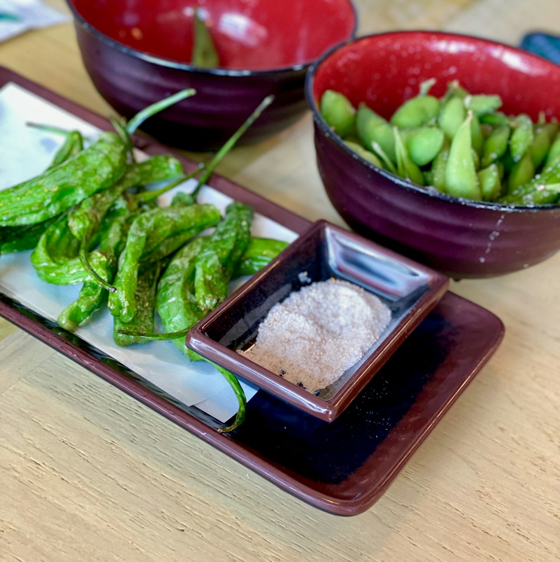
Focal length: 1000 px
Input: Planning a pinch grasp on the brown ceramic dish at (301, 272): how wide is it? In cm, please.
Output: Maybe 6.5 cm.
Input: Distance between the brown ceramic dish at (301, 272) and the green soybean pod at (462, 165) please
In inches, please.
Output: Just about 3.1 in.
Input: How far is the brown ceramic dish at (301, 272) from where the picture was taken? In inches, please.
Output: 15.8 in, roughly.
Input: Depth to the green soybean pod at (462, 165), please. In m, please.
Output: It's about 0.402 m away.
